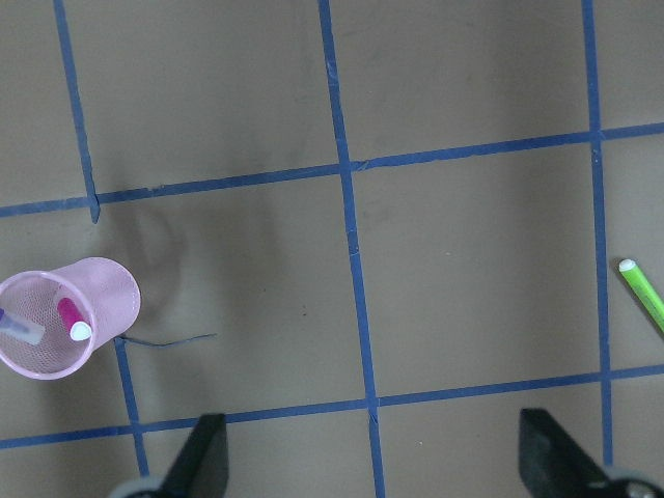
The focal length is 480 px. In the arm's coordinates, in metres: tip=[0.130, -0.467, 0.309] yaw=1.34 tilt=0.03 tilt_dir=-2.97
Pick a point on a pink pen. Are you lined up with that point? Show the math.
Pink pen: at (79, 329)
Spot straight below the gripper: (351, 281)
Gap right in the image ≈ -0.209 m
Gap up in the image ≈ -0.015 m
Image right, in the arm's axes = (cos(yaw), sin(yaw)) = (cos(1.34), sin(1.34)) = (0.229, 0.973)
Image up, in the arm's axes = (-sin(yaw), cos(yaw)) = (-0.973, 0.229)
Move = gap right × image right + gap up × image up = -0.209 × (0.229, 0.973) + (-0.015) × (-0.973, 0.229) = (-0.033, -0.207) m
New position = tip + move = (0.130, -0.467) + (-0.033, -0.207) = (0.097, -0.674) m
Length of the move = √((-0.033)² + (-0.207)²) = 0.210 m
Lined up (within 0.02 m)? 0.210 ≥ 0.02, so no
